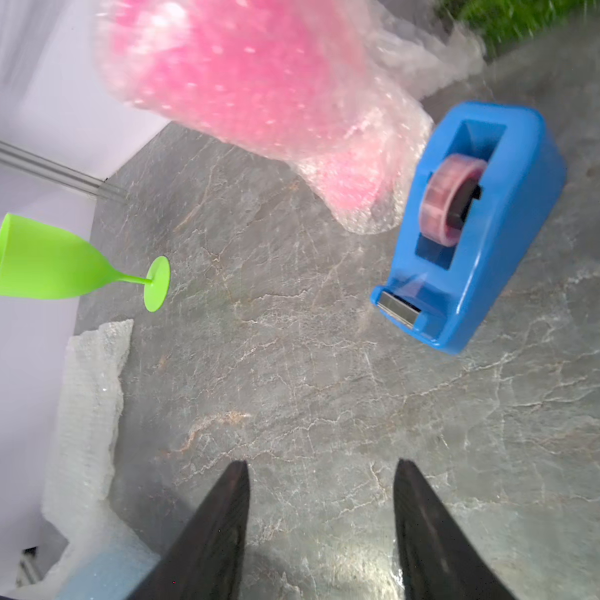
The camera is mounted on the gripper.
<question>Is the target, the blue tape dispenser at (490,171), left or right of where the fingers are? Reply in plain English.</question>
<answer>Measured against the claw, the blue tape dispenser lies right.</answer>
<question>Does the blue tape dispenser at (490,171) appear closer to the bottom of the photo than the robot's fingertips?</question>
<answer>No.</answer>
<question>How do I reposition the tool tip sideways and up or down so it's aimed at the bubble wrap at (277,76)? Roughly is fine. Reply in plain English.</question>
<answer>The end effector points straight at the bubble wrap at (277,76) after shifting 2 centimetres to the left and 10 centimetres up.</answer>
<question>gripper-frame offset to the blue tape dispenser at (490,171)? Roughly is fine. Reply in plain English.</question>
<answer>The hand-frame displacement from the fingertips to the blue tape dispenser at (490,171) is 8 centimetres to the right, 6 centimetres up and 10 centimetres forward.</answer>
